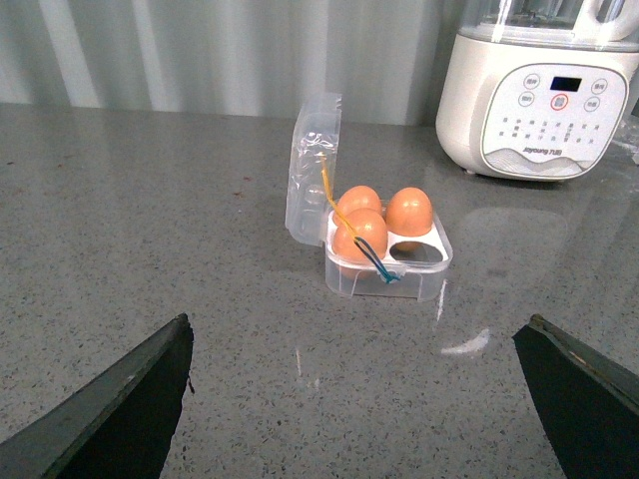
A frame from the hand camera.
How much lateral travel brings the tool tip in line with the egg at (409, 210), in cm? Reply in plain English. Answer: The off-center distance of the egg at (409, 210) from the gripper centerline is 6.8 centimetres right.
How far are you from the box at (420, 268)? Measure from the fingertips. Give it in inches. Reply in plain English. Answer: Right now, the box at (420, 268) is 8.3 inches from the gripper tips.
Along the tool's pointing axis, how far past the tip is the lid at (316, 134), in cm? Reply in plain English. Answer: Along where the gripper points, the separation between its tips and the lid at (316, 134) is 18.4 centimetres.
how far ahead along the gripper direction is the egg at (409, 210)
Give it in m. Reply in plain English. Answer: Along the gripper's pointing direction, the egg at (409, 210) lies ahead of the fingertips by 0.227 metres.
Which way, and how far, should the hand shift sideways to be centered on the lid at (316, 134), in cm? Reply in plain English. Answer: The off-center distance of the lid at (316, 134) from the gripper centerline is 1.0 centimetres left.
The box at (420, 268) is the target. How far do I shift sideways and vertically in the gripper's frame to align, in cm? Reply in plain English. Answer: Aligning the claw with the box at (420, 268) in gripper coordinates takes 6.9 centimetres right and 9.7 centimetres down.
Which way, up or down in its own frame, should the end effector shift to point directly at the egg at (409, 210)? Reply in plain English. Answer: To aim directly at the egg at (409, 210), the end effector must shift, in its own frame, down.
